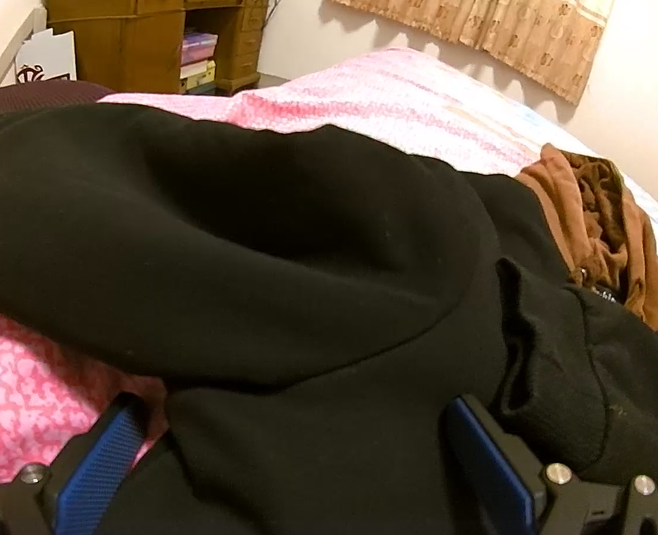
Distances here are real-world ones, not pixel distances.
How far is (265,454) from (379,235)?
0.236 feet

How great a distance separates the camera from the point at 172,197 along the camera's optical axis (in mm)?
117

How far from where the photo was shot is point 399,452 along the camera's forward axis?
8.6cm

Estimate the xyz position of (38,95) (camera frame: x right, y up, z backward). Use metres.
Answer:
(-0.253, 0.164, -0.215)

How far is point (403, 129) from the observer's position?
1.070 ft

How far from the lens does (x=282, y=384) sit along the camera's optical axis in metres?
0.087

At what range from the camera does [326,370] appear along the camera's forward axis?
91 mm

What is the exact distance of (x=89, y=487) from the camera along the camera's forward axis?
0.182ft

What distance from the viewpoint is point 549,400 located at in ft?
0.311

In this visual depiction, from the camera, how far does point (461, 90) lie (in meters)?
0.658

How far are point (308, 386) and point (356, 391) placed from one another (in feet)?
0.043

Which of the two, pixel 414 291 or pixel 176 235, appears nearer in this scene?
pixel 176 235

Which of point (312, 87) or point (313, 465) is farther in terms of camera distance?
point (312, 87)

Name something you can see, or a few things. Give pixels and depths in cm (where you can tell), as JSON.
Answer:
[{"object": "brown garment", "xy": [605, 223]}, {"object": "wooden desk", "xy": [163, 30], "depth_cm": 100.4}, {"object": "large black sweatshirt", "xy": [199, 246], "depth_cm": 8.2}]

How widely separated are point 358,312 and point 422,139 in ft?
0.903

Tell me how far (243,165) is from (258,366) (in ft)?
0.215

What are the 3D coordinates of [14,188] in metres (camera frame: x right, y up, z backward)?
(-0.100, 0.028, -0.080)

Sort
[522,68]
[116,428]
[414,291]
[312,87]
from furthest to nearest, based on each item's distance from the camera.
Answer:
[522,68] → [312,87] → [414,291] → [116,428]
